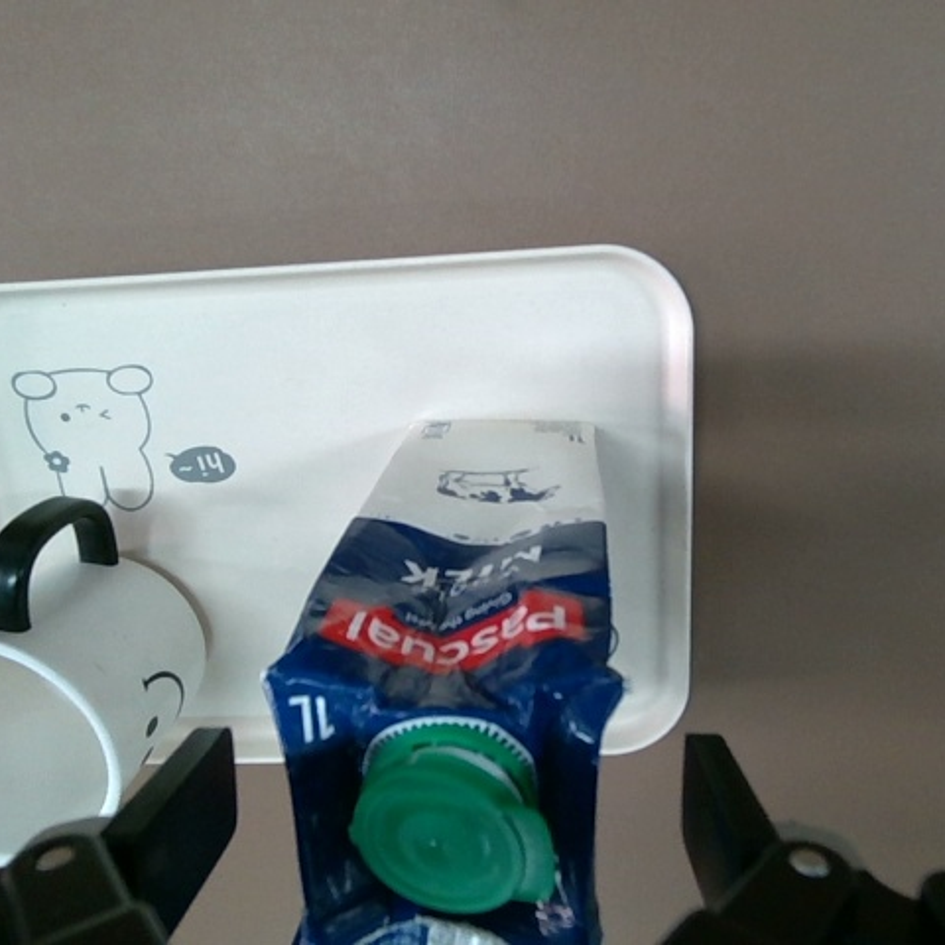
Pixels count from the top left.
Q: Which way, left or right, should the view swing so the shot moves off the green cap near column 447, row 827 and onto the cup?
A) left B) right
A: A) left
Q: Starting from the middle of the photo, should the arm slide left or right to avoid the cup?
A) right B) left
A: A) right
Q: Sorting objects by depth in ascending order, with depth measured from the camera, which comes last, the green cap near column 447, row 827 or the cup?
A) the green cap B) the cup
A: B) the cup
